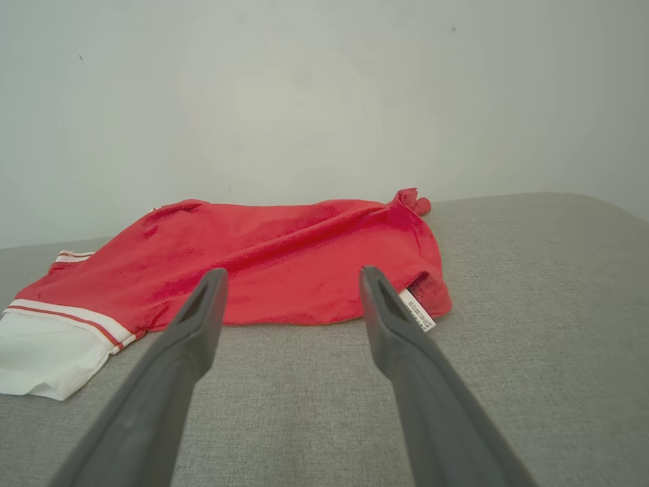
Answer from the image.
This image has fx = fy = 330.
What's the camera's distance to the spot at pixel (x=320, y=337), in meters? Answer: About 0.237 meters
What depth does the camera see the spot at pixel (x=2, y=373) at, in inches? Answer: About 8.6 inches
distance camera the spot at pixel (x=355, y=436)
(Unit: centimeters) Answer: About 18.0 centimeters
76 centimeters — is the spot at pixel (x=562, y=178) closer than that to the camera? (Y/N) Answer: Y
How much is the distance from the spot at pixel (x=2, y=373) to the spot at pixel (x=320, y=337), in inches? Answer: About 9.2 inches
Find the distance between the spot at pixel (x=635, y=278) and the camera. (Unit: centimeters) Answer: About 27.3 centimeters
